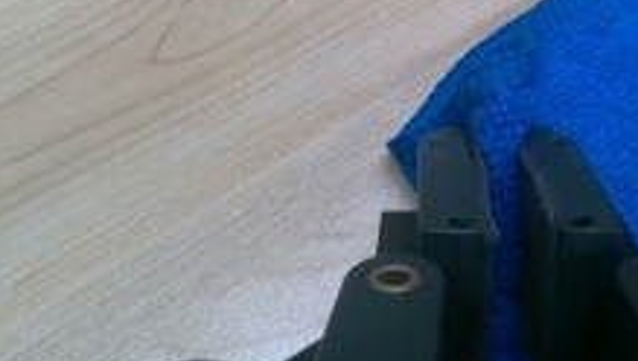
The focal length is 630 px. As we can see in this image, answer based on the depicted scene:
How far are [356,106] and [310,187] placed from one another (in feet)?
0.063

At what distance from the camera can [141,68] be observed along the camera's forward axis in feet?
0.435

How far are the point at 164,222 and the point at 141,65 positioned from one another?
0.034m

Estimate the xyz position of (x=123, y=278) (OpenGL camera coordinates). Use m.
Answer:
(-0.033, -0.017, -0.117)

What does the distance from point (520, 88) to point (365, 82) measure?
0.036 metres

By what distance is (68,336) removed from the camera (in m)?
0.114

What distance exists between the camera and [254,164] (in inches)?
4.83

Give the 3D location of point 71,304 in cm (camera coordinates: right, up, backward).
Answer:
(-4.1, -2.1, -11.6)

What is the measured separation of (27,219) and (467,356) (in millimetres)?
84

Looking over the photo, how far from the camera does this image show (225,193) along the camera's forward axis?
0.397ft

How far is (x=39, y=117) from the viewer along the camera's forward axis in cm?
13.0

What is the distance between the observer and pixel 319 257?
0.115m

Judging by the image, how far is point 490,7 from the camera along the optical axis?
13.1cm

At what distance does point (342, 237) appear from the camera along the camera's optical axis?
116 mm

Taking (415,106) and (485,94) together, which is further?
(415,106)

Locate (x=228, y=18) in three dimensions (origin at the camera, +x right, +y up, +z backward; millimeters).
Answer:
(-18, 34, -136)

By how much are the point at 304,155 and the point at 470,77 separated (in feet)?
0.121

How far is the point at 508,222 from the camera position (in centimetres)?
9.1

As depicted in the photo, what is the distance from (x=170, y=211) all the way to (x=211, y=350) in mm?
26

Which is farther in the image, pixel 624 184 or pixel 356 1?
pixel 356 1
